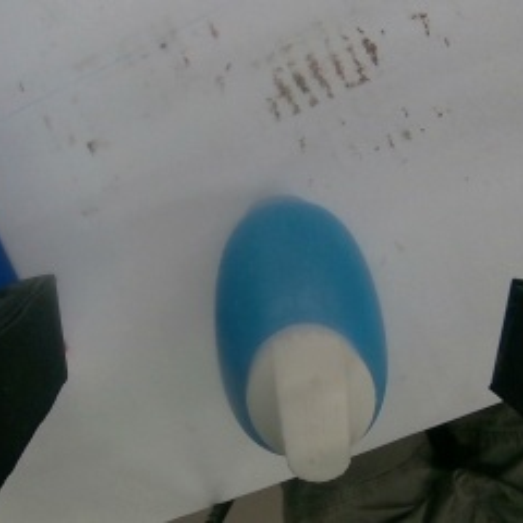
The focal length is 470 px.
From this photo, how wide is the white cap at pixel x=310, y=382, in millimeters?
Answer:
About 31 mm.
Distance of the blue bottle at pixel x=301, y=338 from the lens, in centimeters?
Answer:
About 12.4 cm.
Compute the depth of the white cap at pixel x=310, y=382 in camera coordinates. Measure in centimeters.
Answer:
About 11.4 cm.
